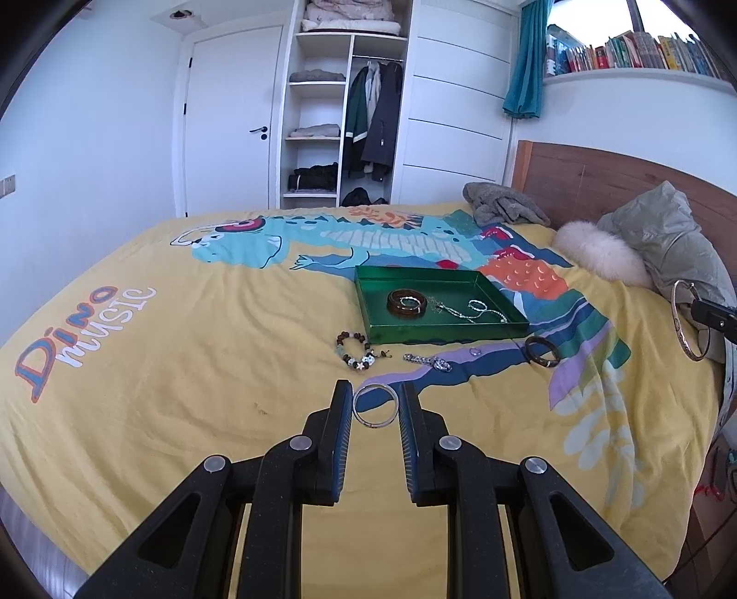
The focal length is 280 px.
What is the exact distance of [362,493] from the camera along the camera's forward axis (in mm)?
238

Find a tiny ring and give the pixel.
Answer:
(476,351)

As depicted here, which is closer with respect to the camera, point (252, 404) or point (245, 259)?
point (252, 404)

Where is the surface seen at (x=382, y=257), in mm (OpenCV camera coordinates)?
(20, -143, 714)

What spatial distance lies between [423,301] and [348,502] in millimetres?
390

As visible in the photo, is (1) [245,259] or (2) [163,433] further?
(1) [245,259]

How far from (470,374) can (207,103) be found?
8.680ft

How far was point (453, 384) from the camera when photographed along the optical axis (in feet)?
1.221

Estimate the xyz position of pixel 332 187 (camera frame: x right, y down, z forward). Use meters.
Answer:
(-0.276, -0.826, 1.706)

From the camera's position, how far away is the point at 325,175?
5.448 feet

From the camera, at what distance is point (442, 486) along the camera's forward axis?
0.063 m

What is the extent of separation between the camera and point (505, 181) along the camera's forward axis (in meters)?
1.568

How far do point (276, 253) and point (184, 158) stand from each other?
212.4 centimetres

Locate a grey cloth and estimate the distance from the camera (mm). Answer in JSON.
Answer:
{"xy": [502, 205], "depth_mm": 935}

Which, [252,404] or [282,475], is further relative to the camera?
[252,404]

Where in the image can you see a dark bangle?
(544, 353)

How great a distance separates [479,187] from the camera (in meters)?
1.067

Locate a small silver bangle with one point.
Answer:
[369, 423]

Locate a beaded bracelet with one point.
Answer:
(357, 353)

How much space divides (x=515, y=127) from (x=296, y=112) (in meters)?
1.490

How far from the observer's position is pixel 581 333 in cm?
45.4

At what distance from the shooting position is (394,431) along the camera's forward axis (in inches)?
12.15

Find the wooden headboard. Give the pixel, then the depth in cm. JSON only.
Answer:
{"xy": [599, 180], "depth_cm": 77.2}
